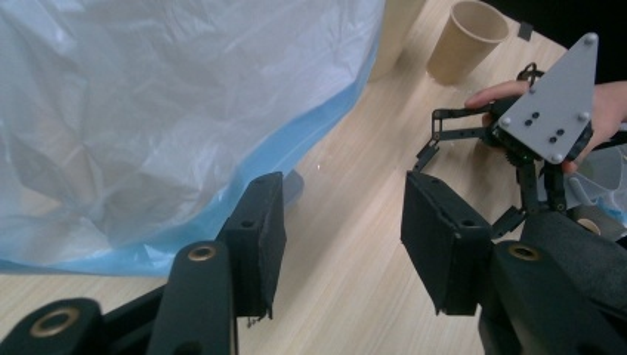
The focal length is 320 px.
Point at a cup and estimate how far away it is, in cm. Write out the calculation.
Position in the image: (484, 24)
Edges: (446, 24), (481, 60)
Size in the image = √((481 − 446)² + (60 − 24)²) = 50 px
Physical size ≈ 6.0 cm
Depth = focal length × physical size ÷ size in the image = 320 × 6.0 ÷ 50 = 38.4 cm
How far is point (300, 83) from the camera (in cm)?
14.1
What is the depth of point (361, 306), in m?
0.28
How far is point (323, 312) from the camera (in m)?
0.27
